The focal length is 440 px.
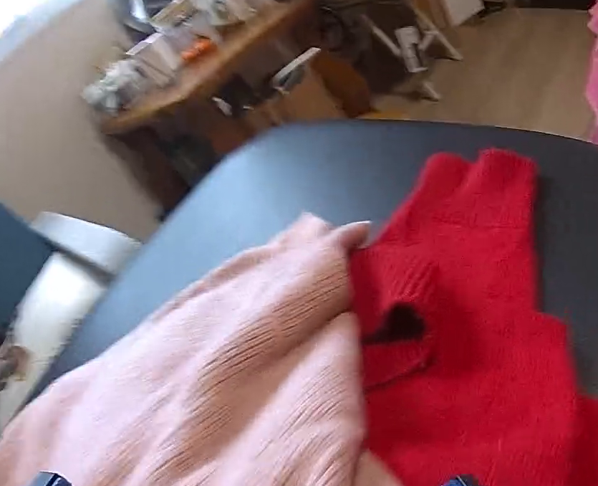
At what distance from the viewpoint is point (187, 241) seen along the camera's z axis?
1.556ft

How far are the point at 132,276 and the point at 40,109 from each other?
0.95m

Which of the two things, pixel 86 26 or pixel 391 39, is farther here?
pixel 391 39

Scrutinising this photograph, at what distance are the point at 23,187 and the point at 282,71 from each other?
78.6 cm

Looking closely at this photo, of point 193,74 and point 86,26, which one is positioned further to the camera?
point 86,26

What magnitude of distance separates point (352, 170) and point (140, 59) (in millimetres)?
891

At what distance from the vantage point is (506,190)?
292mm

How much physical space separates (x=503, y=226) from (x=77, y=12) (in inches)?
55.49

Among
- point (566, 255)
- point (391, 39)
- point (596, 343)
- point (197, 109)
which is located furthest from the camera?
point (391, 39)

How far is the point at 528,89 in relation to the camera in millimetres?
1290

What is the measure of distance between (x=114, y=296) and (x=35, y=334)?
1.205 ft

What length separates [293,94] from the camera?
103.4 cm

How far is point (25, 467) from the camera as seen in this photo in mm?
253

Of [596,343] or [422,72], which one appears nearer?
[596,343]

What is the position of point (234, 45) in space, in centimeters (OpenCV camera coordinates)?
(-14.4, -50.0, 101.8)

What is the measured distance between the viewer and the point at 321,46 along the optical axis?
3.890 feet

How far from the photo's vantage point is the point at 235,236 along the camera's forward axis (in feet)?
1.43

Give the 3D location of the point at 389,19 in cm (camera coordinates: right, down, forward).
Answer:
(33.2, -81.2, 141.6)

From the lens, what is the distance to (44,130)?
1125 millimetres

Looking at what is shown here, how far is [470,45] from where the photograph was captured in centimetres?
166.9

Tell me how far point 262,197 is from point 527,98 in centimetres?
120.9

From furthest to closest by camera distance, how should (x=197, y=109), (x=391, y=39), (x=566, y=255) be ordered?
(x=391, y=39) → (x=197, y=109) → (x=566, y=255)

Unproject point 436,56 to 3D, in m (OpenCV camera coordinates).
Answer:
(0.566, -0.785, 1.646)
